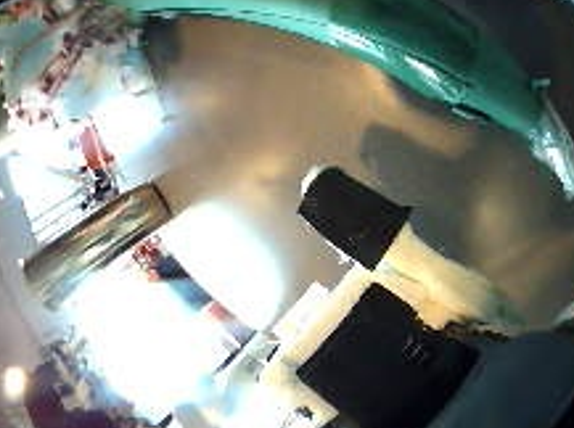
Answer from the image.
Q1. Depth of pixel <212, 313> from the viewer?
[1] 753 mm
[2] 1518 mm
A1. [2] 1518 mm

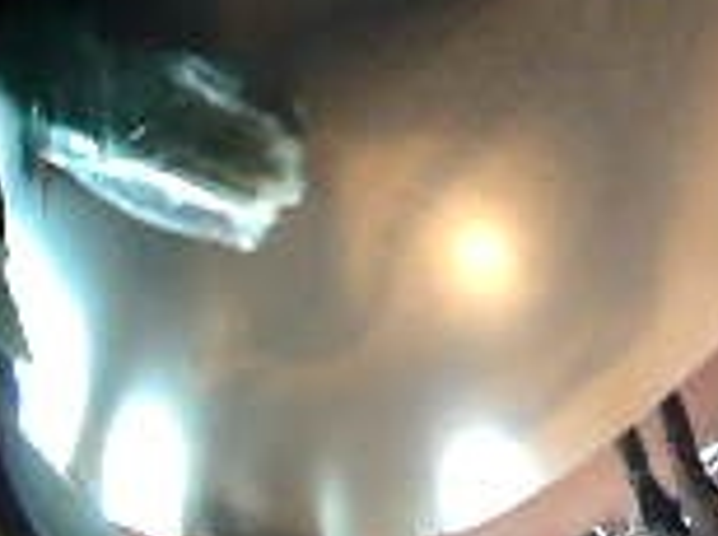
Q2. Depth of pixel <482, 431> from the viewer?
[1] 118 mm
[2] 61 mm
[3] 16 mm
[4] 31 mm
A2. [1] 118 mm

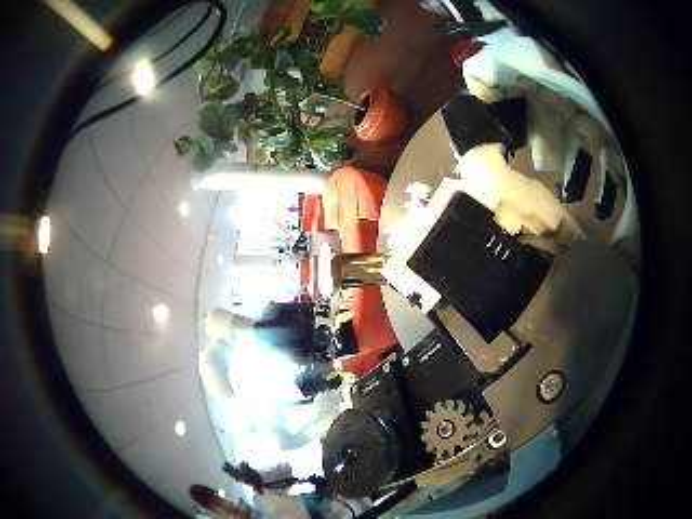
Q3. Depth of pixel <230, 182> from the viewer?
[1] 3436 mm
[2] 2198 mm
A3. [2] 2198 mm

